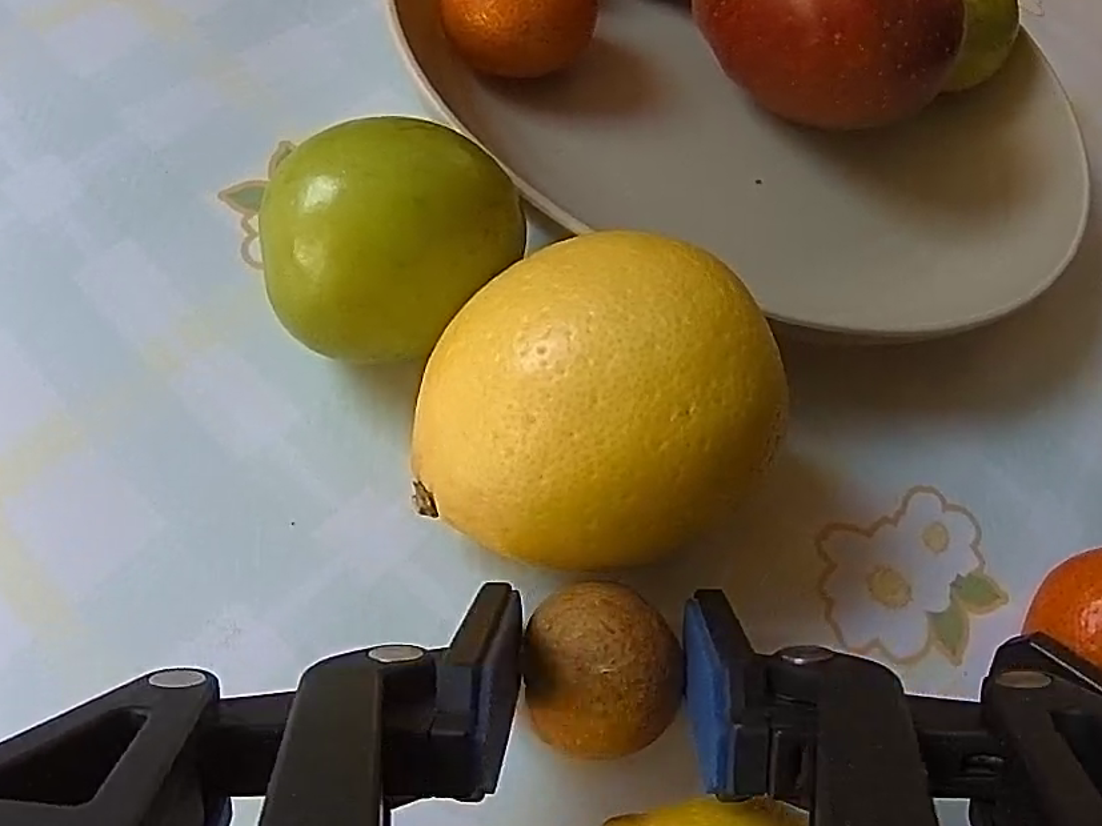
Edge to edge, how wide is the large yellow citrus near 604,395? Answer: 57 millimetres
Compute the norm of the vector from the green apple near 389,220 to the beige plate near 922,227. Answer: 148 millimetres
